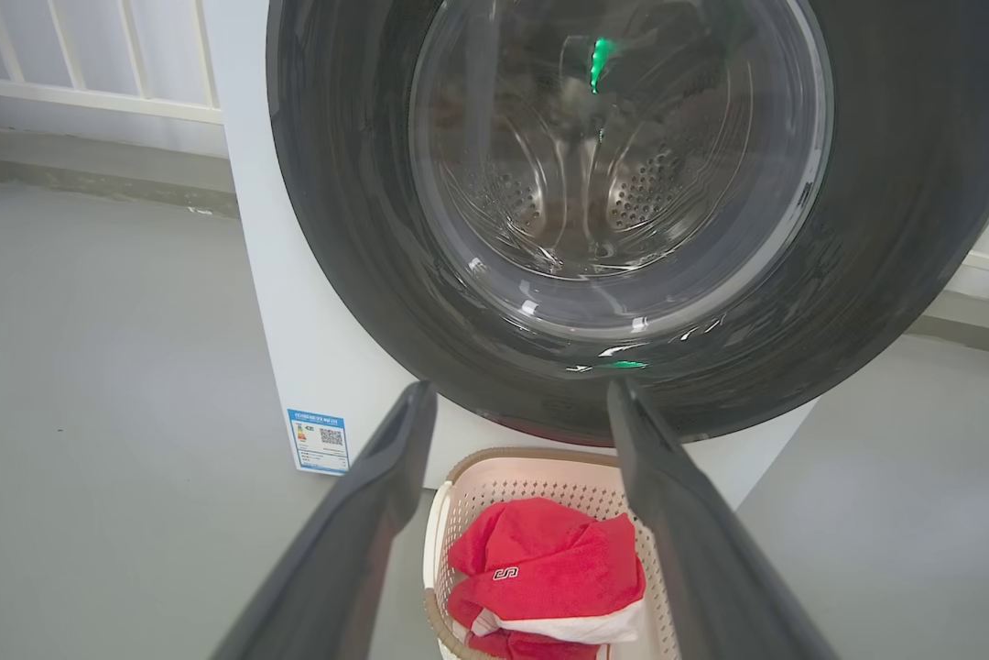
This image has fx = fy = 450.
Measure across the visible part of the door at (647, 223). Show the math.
Physical span ≈ 46.3 cm
Edges: (299, 223), (984, 223)
Span in the image = 984 - 299 = 685 px
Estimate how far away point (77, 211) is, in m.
1.036
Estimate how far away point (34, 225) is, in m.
0.969
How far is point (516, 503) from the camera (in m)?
0.504
